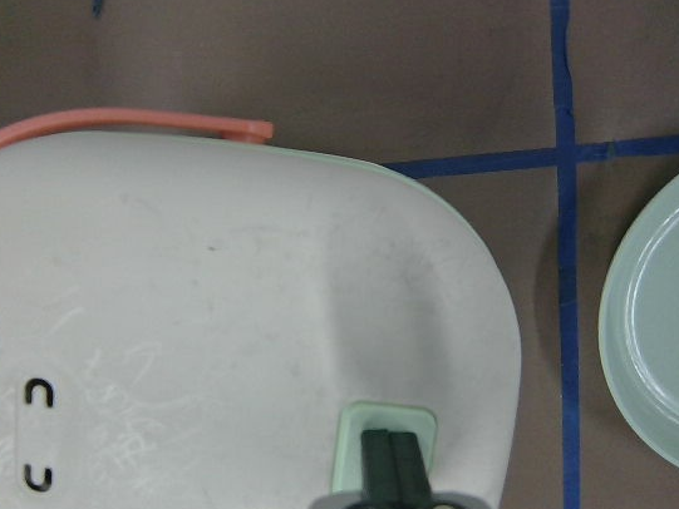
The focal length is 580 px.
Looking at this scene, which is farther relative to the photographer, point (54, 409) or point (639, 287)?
point (639, 287)

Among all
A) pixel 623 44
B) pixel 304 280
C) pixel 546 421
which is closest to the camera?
pixel 304 280

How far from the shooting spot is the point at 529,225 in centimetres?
32.3

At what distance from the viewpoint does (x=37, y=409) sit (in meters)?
0.157

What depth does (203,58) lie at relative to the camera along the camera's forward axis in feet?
1.045

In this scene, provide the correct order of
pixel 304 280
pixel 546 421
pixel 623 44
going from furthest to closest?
pixel 546 421, pixel 623 44, pixel 304 280

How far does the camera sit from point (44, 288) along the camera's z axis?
6.03 inches

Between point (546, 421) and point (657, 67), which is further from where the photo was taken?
point (546, 421)

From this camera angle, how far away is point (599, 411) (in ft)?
1.122

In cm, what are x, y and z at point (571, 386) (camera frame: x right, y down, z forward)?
(13.7, 7.8, 34.0)

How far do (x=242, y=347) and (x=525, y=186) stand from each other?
22.1cm

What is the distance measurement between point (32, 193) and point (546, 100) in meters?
0.257

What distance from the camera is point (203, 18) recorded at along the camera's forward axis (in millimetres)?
315

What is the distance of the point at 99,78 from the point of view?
325 mm

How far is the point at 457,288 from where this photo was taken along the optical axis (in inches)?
5.99

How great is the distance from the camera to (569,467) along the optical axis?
350 millimetres

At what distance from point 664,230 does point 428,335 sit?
0.220 meters

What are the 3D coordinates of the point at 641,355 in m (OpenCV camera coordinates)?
(0.169, 0.056, 0.320)

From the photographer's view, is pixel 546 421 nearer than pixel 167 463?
No

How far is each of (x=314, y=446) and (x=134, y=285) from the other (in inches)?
2.49

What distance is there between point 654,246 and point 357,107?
0.177 m

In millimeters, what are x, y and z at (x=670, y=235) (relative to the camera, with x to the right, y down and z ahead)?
(177, -10, 307)

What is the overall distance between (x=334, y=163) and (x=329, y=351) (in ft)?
0.174
